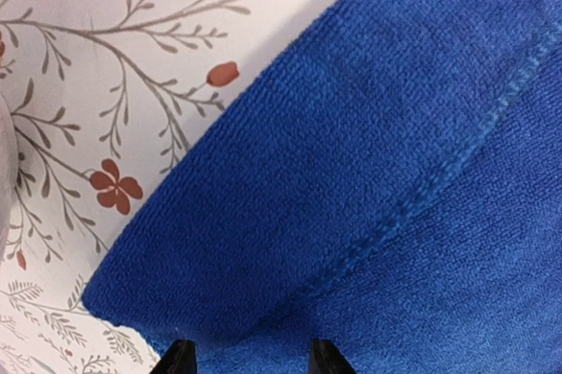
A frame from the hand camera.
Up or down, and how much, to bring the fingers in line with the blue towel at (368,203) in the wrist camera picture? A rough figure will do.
51 mm up.

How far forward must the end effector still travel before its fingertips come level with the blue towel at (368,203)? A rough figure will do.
6 mm.

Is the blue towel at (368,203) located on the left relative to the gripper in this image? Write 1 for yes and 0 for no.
0

